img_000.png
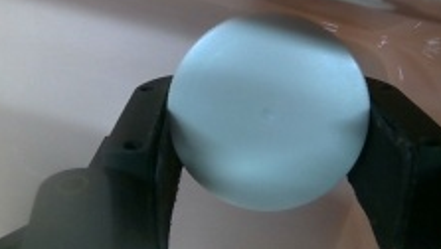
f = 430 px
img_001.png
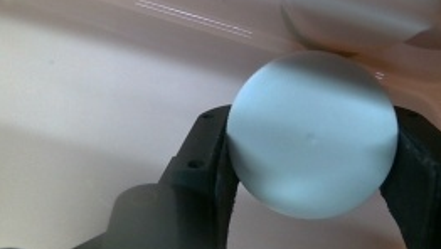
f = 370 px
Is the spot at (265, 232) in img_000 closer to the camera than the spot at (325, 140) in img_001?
No
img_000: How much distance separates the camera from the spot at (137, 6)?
16.1 cm
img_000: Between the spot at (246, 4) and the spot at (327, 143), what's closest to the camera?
The spot at (327, 143)
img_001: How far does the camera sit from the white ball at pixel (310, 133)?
8.0 cm
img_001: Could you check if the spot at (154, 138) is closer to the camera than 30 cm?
Yes
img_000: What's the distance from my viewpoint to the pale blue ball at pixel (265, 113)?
8.4 cm
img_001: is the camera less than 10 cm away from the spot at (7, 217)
No
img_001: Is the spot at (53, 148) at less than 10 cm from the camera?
No
